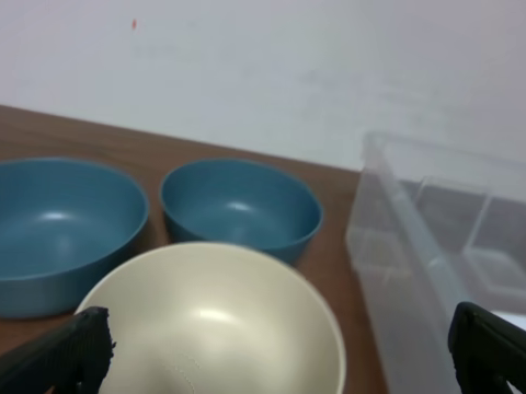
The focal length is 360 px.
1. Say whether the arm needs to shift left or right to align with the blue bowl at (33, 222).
left
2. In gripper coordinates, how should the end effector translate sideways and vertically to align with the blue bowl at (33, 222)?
left: 24.0 cm; down: 10.6 cm
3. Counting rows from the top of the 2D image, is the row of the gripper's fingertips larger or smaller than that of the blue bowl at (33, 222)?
larger
